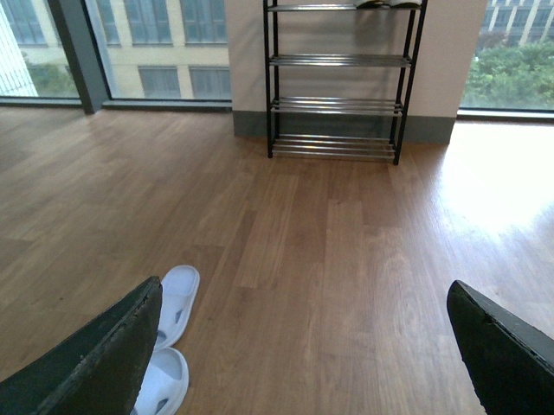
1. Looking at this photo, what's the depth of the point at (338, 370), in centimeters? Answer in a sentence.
Looking through the camera, the point at (338, 370) is about 62.3 cm away.
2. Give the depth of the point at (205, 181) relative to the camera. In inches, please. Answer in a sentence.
Seen from the camera, the point at (205, 181) lies at a depth of 49.1 in.
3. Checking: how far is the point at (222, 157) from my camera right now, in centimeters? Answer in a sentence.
The point at (222, 157) is at a depth of 142.0 cm.
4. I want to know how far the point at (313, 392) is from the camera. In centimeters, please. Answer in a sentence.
Looking through the camera, the point at (313, 392) is about 59.0 cm away.
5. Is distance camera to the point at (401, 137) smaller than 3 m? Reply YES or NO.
YES.
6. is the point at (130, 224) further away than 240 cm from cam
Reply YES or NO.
NO.
